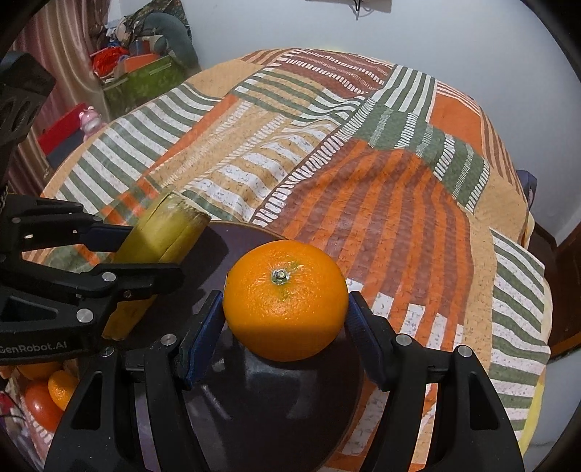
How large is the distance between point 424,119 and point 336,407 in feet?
1.237

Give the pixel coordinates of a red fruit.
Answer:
(43,395)

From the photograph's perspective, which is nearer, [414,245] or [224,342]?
[224,342]

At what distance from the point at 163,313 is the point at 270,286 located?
0.091 metres

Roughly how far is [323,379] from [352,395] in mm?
19

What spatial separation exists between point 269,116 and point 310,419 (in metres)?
0.335

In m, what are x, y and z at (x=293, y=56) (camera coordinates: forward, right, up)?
(0.326, 0.018, 0.357)

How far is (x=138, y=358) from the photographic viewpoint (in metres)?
0.064

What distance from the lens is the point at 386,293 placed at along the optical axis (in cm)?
13.8

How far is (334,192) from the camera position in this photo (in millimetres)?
194

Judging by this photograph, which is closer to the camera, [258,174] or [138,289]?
[138,289]

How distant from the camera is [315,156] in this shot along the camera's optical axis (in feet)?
0.710

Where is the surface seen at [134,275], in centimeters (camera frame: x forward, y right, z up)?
(9.3, -7.4, -1.7)

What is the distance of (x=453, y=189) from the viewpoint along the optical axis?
220 millimetres

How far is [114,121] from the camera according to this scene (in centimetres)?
23.9

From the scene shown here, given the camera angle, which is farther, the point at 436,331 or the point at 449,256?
the point at 449,256

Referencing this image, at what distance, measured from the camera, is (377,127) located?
0.846 feet

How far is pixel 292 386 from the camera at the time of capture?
108 millimetres

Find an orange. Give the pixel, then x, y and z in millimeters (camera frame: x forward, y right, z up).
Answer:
(285,299), at (92, 1, -24)
